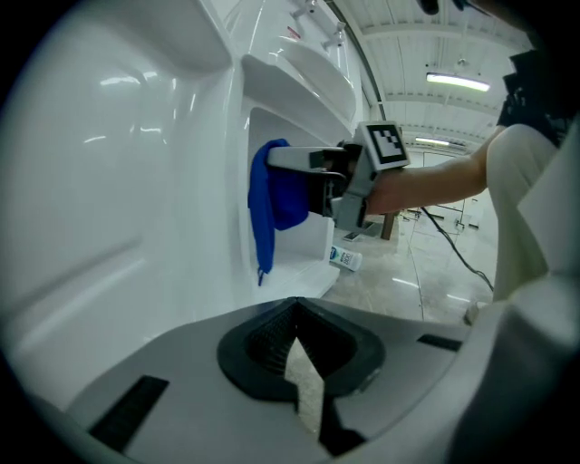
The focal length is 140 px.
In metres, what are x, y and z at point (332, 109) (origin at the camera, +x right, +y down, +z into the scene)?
(0.068, -0.207, 0.181)

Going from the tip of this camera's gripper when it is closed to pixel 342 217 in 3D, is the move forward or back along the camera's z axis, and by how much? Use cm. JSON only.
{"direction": "forward", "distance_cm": 6.7}

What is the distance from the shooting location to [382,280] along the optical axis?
39.4cm

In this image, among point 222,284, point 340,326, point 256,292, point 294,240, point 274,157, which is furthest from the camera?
point 294,240

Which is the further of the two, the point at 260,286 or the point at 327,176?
the point at 260,286

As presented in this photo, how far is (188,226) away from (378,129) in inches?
8.85

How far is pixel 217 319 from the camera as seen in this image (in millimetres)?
67

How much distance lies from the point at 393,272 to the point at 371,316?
1.679 ft

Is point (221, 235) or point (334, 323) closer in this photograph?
point (334, 323)

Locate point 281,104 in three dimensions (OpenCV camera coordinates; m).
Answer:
(-0.015, -0.184, 0.156)

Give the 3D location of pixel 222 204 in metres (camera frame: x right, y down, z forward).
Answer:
(-0.058, -0.023, 0.107)

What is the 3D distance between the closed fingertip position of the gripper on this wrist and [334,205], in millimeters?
124

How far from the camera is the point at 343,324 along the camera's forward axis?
63 mm

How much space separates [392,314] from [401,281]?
179mm

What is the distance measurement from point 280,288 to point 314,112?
338mm

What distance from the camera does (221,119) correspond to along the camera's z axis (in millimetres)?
86

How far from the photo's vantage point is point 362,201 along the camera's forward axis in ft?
0.54

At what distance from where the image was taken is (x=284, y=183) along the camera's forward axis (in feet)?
0.60

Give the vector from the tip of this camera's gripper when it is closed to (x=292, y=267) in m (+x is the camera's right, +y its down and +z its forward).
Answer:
(-0.007, 0.042, 0.236)

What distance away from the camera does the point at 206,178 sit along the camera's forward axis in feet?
0.30

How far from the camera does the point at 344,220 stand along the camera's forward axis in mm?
178

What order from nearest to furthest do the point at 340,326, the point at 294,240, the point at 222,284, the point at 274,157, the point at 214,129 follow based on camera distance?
the point at 340,326, the point at 214,129, the point at 222,284, the point at 274,157, the point at 294,240

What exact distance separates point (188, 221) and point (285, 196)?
0.13m

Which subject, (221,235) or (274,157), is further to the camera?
(274,157)

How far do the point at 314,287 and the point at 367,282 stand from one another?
206 mm

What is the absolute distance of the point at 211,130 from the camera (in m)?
0.08

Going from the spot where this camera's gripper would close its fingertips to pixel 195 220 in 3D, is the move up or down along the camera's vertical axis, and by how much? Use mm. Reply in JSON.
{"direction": "up", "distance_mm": 62}
